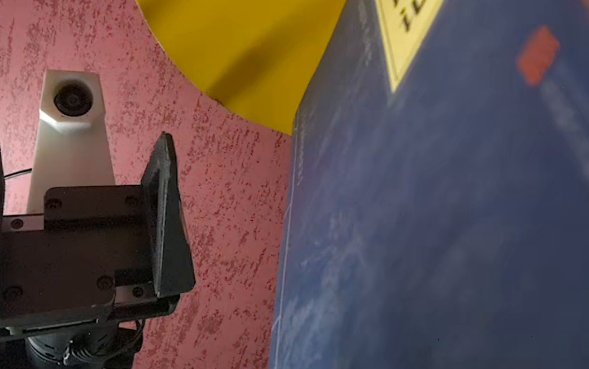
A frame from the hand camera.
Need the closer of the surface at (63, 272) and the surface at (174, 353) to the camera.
surface at (63, 272)
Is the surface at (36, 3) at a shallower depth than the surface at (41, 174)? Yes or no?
No.
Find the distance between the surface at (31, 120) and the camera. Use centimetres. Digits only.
54.0
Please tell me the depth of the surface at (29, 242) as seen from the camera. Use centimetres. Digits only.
23.6
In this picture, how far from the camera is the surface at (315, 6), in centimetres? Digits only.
23.4
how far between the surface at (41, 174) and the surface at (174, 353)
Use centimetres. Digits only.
50.5
